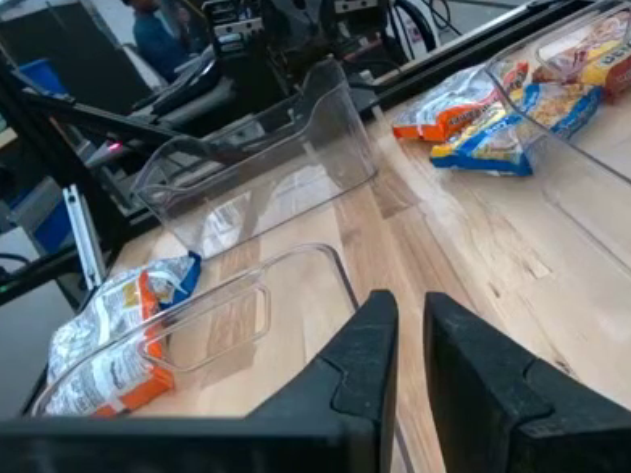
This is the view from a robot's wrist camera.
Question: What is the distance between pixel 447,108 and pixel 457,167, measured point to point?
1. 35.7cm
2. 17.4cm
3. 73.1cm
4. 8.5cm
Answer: 4

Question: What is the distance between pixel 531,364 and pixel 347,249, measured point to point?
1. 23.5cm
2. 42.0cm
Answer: 2

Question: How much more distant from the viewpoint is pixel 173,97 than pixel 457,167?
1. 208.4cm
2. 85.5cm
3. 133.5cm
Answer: 2

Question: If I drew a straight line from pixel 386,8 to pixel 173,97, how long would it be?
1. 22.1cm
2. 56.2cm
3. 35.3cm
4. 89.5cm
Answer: 4

